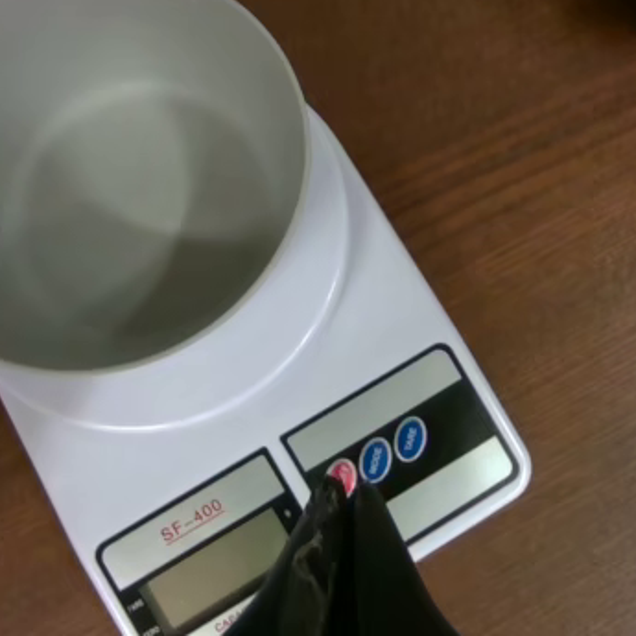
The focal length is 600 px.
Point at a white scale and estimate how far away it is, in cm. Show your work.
Pixel: (183, 445)
Opposite edges: (62, 526), (433, 295)
Size in the image = √((433 − 62)² + (526 − 295)²) = 437 px
True size ≈ 15.2 cm
Depth = focal length × true size ÷ size in the image = 600 × 15.2 ÷ 437 = 20.9 cm
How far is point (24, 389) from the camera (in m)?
0.197
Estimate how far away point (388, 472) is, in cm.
21.1
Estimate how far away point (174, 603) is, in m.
0.203
